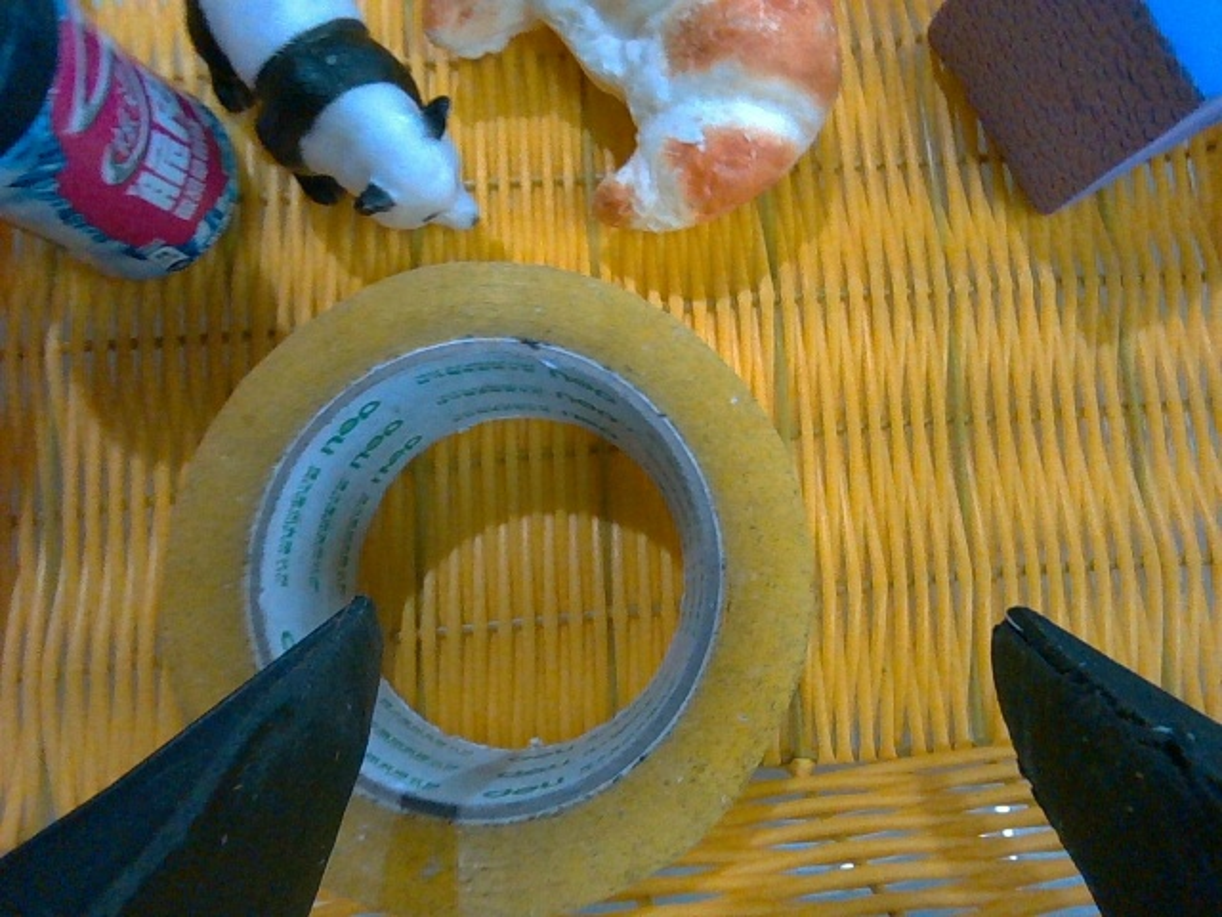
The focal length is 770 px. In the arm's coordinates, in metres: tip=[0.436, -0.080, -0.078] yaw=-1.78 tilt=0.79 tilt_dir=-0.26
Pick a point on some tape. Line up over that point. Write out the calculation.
Tape: pixel (764, 575)
Where the gripper would land: (624, 646)
Error right in the picture ≈ 0.018 m
Error up in the picture ≈ 0.010 m
Picture right, in the arm's axes = (cos(yaw), sin(yaw)) = (cos(-1.78), sin(-1.78)) = (-0.208, -0.978)
Picture up, in the arm's axes = (-sin(yaw), cos(yaw)) = (0.978, -0.208)
Move = error right × picture right + error up × picture up = 0.018 × (-0.208, -0.978) + 0.010 × (0.978, -0.208) = (0.006, -0.020) m
New position = tip + move = (0.436, -0.080) + (0.006, -0.020) = (0.442, -0.100) m
Distance to move = √(0.006² + (-0.020)²) = 0.021 m
Lined up to begin with (within 0.02 m)? 0.021 ≥ 0.02, so no
